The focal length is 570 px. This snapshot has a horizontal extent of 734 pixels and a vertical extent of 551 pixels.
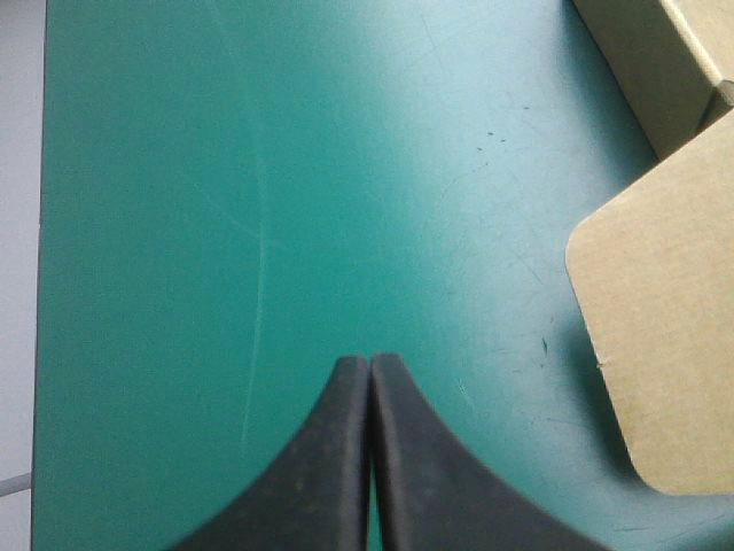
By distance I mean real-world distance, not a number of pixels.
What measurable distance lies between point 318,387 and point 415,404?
276 mm

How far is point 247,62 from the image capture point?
18.27 inches

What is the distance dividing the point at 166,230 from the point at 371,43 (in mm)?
211

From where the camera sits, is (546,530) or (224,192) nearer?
(546,530)

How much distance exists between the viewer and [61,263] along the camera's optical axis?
0.450m

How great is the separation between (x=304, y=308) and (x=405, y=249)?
3.08 inches

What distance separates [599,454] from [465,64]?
266mm

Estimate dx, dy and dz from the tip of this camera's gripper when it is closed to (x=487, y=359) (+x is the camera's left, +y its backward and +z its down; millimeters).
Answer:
(-73, -217, 35)

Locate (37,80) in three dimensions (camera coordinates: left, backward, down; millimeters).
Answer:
(302, -532, -155)

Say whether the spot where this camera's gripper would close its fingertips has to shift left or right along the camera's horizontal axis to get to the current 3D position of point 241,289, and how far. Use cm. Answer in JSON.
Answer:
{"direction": "left", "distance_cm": 8.6}

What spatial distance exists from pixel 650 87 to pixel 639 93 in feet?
0.054

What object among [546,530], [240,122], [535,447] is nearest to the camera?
[546,530]

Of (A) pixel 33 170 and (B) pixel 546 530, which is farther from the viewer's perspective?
(A) pixel 33 170

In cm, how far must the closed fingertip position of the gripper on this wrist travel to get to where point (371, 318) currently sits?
24.5

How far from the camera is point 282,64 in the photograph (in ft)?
1.485

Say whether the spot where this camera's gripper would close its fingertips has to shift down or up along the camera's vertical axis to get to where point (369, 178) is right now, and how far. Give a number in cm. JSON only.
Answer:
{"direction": "up", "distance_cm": 8.0}

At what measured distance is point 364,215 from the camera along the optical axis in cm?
39.0

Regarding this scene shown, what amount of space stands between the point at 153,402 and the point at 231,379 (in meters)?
0.059

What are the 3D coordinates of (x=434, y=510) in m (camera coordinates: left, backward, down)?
(-0.008, -0.065, 0.030)

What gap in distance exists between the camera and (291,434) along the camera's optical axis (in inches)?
13.94

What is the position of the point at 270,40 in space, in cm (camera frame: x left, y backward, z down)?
(7.5, -46.5, -16.9)

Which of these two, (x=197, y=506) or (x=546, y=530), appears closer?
(x=546, y=530)

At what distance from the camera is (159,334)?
404mm

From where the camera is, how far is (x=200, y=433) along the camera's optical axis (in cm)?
37.2

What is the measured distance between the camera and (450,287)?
357mm

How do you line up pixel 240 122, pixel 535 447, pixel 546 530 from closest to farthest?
pixel 546 530
pixel 535 447
pixel 240 122

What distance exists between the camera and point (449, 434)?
0.085 metres
